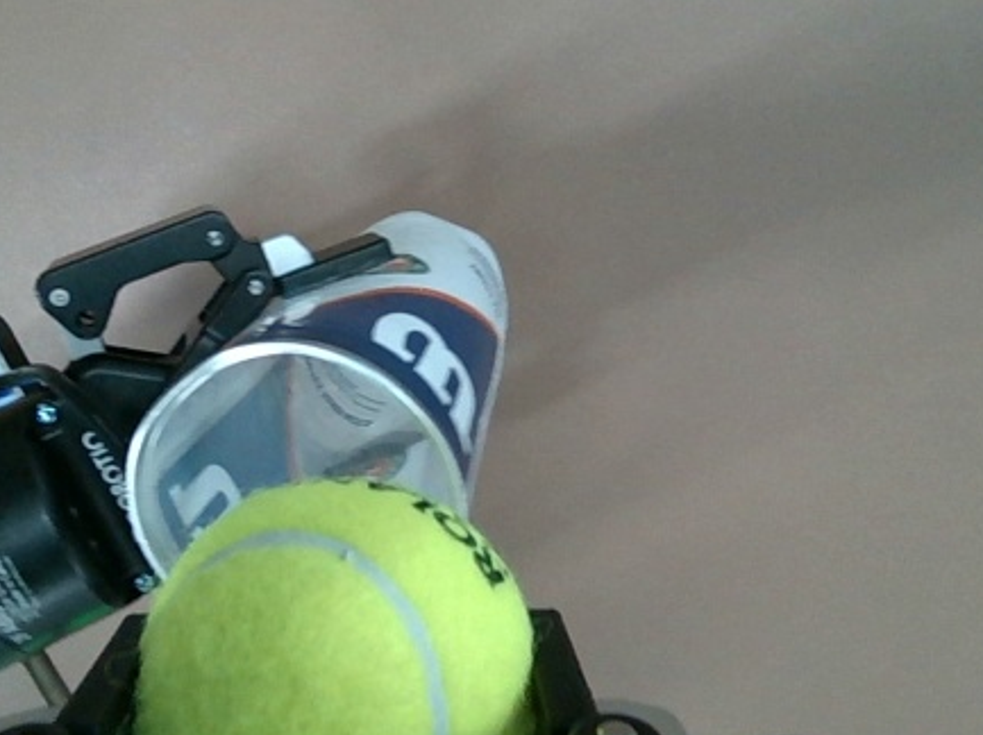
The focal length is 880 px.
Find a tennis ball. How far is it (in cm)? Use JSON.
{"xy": [337, 715], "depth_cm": 12.0}
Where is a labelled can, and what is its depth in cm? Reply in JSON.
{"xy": [366, 375], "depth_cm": 19.7}
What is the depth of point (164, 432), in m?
0.210
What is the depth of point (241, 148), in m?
0.407
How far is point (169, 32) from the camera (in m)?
0.396
